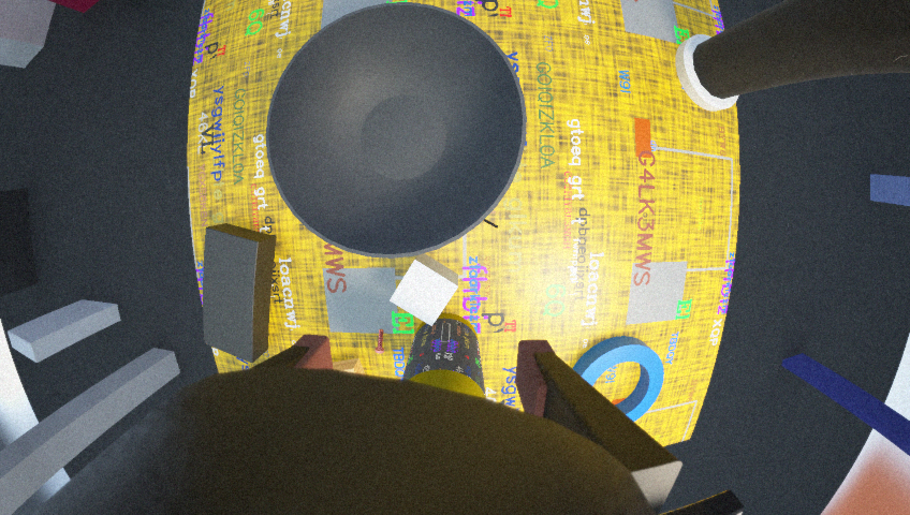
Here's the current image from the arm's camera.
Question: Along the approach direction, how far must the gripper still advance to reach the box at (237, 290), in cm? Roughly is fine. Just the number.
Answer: 19

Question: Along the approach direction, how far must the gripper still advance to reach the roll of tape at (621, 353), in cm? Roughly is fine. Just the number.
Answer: 20

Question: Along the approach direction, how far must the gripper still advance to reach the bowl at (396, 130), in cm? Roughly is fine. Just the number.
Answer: 22

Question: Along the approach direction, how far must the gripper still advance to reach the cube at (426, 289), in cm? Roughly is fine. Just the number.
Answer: 18

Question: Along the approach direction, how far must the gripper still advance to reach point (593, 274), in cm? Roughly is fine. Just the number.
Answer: 23

